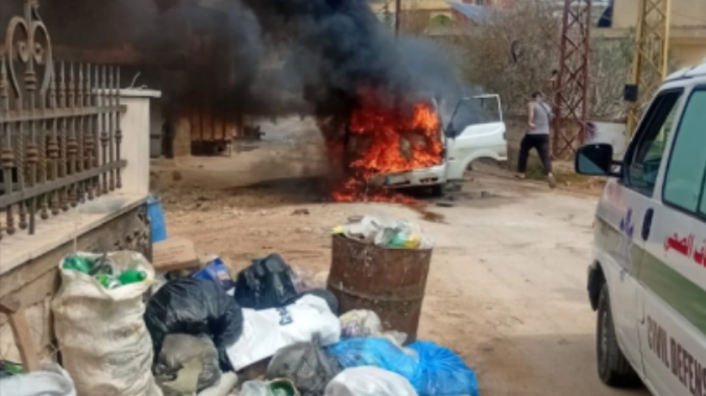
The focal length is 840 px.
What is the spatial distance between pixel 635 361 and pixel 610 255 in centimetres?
79

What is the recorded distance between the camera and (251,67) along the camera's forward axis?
18.6 meters

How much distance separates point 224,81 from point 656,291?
16169mm

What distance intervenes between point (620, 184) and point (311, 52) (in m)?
11.8

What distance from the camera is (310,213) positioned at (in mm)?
12484

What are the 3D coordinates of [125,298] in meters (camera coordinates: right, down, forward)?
(-1.01, 0.45, 3.76)

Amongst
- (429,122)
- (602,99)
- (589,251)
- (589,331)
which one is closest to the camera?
(589,331)

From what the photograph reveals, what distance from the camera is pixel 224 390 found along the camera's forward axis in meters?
4.47

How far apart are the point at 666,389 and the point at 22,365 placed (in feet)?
9.25

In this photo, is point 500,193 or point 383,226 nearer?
point 383,226

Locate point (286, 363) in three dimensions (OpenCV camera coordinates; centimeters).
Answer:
(-36, 90, 458)

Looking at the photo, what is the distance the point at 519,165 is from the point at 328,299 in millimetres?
14178

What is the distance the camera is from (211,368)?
14.5ft

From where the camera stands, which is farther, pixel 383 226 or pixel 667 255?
pixel 383 226

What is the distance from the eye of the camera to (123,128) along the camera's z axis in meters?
5.34

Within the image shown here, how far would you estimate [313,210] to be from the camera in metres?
12.8

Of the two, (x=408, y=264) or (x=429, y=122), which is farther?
(x=429, y=122)

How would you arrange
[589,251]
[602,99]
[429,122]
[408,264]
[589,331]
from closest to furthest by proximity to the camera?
[408,264]
[589,331]
[589,251]
[429,122]
[602,99]

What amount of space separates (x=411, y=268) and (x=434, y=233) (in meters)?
5.89

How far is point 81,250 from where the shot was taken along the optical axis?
4383mm

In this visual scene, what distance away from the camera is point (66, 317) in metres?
3.81

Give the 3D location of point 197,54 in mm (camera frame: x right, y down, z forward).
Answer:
(-3413, -3142, 18484)

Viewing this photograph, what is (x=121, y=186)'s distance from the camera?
541 cm
